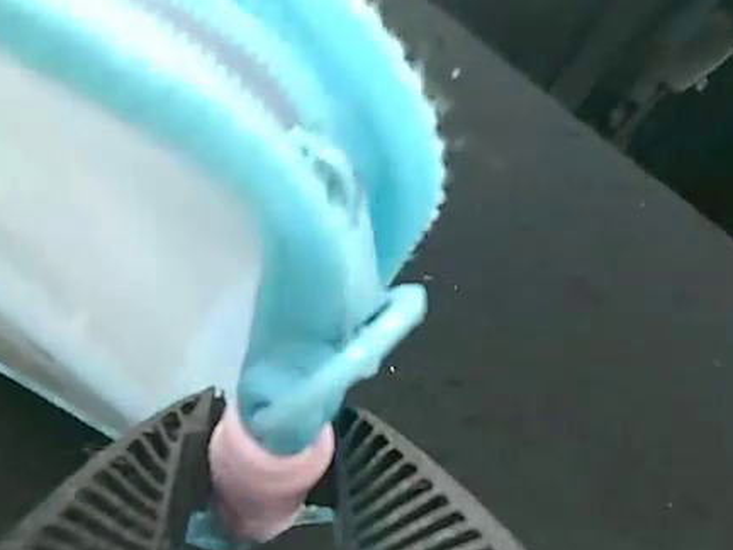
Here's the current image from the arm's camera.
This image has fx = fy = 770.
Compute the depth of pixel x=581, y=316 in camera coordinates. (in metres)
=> 0.366 m
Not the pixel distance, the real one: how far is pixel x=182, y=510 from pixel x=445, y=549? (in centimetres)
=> 3.4 cm
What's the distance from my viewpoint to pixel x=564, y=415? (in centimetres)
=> 32.7 cm
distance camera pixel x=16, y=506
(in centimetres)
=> 22.3 cm
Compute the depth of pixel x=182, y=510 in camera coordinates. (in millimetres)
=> 100 mm
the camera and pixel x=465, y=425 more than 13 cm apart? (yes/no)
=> yes
